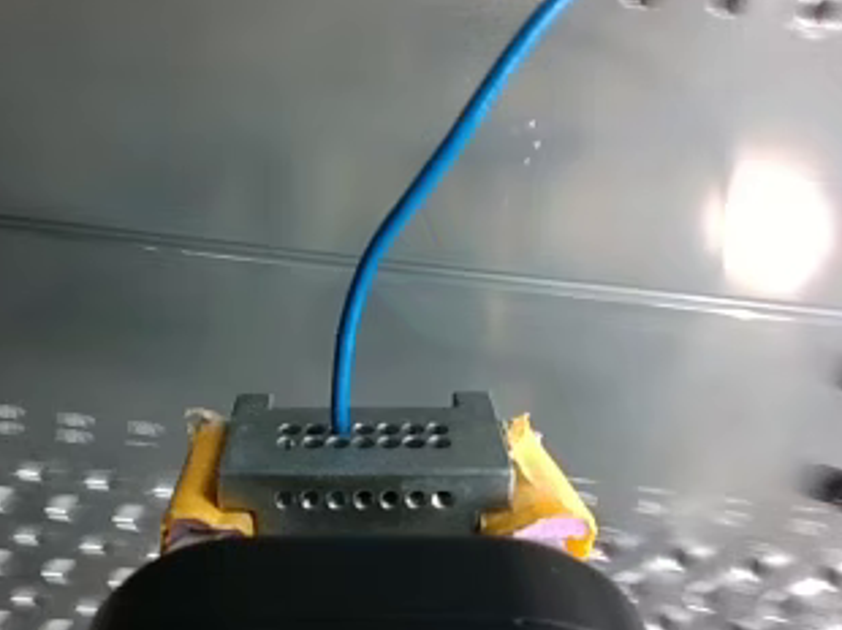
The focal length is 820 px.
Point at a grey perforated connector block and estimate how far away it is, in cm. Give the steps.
Position in the image: (403, 479)
Edge pixels: (221, 464), (509, 464)
Size in pixels = 509 - 221 = 288 px
True size ≈ 4.1 cm
Depth = focal length * true size / size in pixels = 820 * 4.1 / 288 = 11.7 cm
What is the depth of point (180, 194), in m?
0.213
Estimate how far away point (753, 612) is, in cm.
22.2
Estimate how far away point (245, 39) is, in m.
0.202
